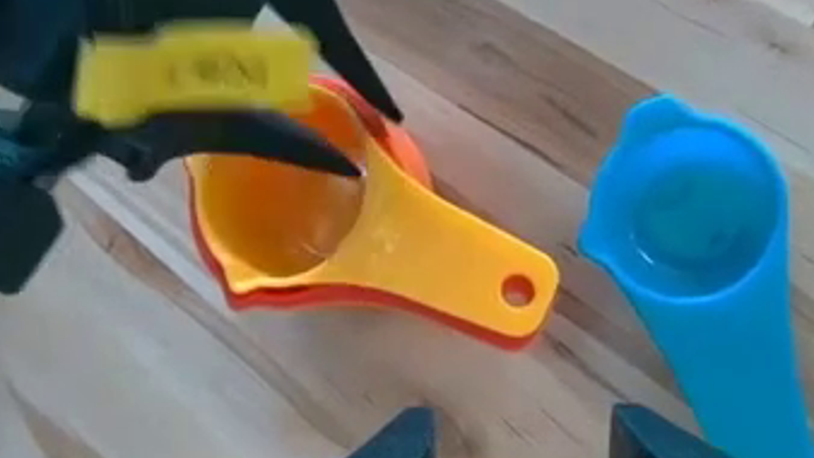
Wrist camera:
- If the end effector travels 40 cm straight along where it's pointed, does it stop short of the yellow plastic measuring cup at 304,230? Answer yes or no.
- No
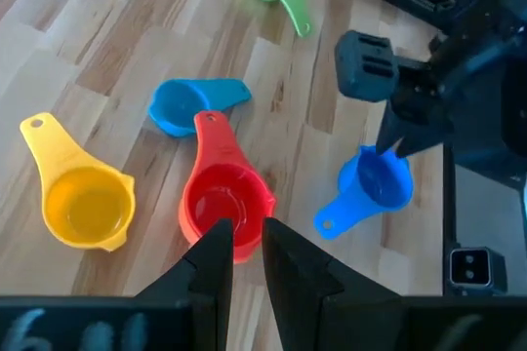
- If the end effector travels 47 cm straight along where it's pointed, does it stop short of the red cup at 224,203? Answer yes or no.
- No
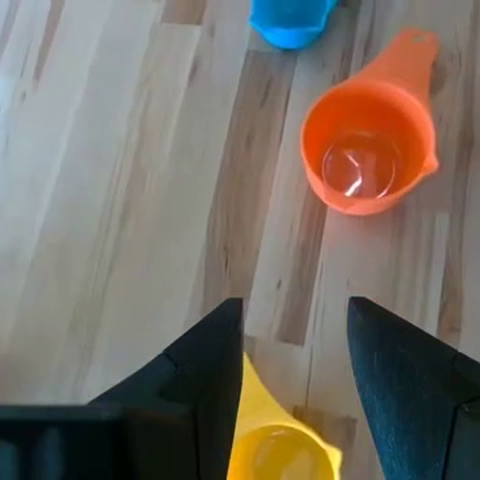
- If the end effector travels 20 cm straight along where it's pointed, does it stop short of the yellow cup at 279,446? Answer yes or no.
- No
